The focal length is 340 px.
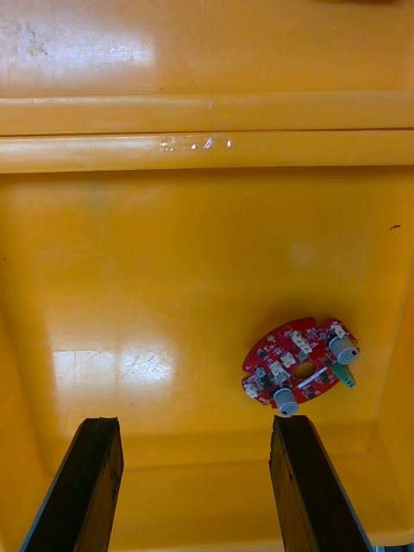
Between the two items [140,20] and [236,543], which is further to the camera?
[236,543]

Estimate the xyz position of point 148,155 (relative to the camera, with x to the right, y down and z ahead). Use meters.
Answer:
(-0.022, -0.050, 0.150)

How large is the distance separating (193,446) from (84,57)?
0.30 metres

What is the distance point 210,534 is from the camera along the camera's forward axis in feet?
0.82

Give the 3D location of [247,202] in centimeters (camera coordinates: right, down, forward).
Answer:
(3.2, -4.3, 22.2)

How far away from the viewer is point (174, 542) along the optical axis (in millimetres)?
248

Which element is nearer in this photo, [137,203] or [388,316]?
[137,203]

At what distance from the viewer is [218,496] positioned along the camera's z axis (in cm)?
27.8

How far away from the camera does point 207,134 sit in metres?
0.15

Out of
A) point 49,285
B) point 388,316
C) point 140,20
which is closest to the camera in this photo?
point 140,20

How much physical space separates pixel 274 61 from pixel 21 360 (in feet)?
0.89

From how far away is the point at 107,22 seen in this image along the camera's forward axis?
18.3 centimetres

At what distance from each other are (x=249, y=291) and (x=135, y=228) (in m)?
0.09

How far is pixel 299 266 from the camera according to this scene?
9.48 inches

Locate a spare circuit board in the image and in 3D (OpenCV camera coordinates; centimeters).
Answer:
[299, 372], at (6.2, 6.4, 20.7)

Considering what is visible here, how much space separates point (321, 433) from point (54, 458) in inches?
9.40

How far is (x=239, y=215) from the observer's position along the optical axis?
225mm

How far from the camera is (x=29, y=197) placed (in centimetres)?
21.3
